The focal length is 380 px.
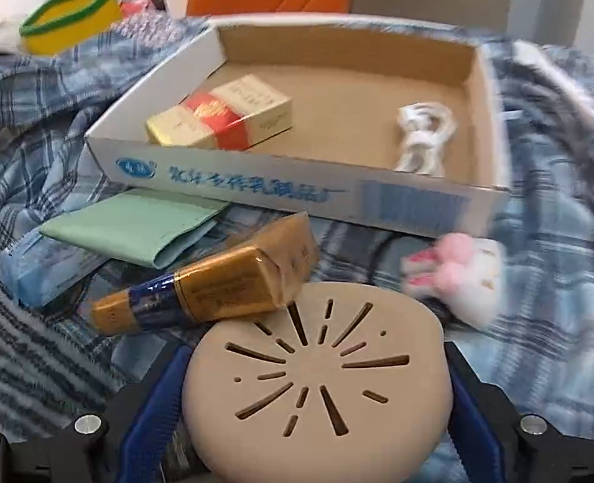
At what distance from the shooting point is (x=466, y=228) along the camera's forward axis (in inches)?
6.66

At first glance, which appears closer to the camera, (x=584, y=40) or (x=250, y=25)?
(x=250, y=25)

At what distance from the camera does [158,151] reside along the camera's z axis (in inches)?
7.70

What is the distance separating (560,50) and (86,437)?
0.490 metres

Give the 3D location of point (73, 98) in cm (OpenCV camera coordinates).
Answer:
(-20.4, -13.0, 28.7)

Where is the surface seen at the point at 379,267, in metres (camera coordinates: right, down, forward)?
(0.041, 0.013, 0.186)

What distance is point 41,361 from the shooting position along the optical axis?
13.5cm

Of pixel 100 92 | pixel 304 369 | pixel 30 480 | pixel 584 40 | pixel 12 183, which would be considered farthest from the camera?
pixel 584 40

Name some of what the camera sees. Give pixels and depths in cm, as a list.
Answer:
- plaid cloth (590, 211): 18.3 cm
- cardboard box (310, 192): 18.6 cm

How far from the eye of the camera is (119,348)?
16.3 cm

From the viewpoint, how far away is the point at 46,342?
0.141m

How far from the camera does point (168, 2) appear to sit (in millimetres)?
1547

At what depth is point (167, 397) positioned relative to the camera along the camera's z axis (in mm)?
92

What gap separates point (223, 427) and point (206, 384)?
1.5 centimetres

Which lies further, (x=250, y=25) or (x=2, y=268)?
(x=250, y=25)

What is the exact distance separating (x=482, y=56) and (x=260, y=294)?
0.251m

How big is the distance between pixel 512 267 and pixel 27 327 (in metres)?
0.236

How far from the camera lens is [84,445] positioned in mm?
63
